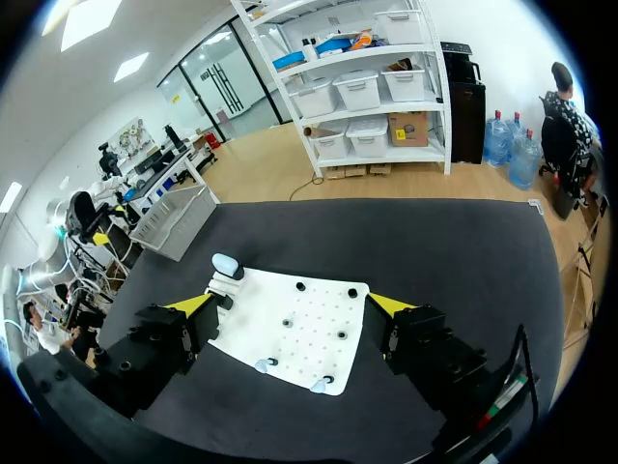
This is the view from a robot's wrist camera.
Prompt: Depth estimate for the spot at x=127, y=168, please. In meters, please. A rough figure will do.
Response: Its depth is about 3.1 meters.

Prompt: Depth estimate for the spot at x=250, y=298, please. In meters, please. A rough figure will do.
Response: Its depth is about 0.3 meters.

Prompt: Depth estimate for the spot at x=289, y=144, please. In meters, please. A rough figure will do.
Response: Its depth is about 2.7 meters.

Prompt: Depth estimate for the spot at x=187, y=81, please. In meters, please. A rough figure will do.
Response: Its depth is about 3.1 meters.

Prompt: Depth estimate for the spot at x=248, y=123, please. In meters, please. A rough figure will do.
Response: Its depth is about 3.8 meters.

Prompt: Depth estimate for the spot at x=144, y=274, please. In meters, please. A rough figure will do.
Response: Its depth is about 0.5 meters.

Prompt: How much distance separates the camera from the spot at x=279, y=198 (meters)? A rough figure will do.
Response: 1.9 meters or so.

